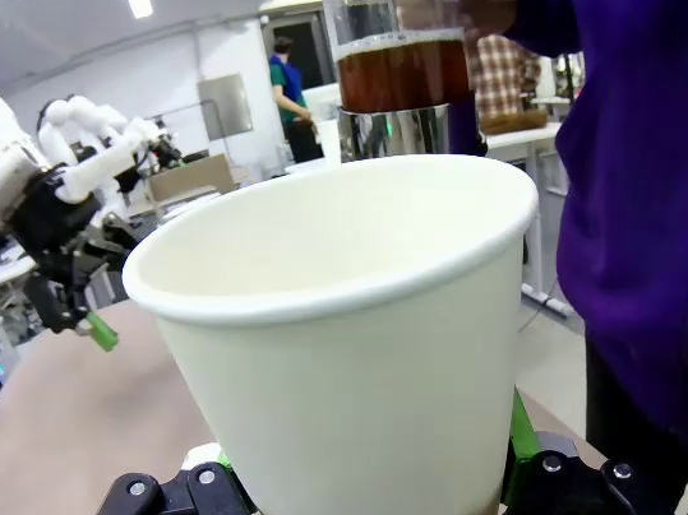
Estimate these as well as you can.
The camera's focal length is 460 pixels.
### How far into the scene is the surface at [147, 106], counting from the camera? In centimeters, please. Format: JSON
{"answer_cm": 507.6}

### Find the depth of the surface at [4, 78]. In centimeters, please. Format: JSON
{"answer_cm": 412.3}

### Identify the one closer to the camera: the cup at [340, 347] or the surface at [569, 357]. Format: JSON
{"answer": "cup at [340, 347]"}

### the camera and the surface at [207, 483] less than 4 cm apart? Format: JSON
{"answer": false}

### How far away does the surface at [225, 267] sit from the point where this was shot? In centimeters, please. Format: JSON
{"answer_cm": 11.6}

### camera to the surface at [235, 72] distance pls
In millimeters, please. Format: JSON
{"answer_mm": 5323}

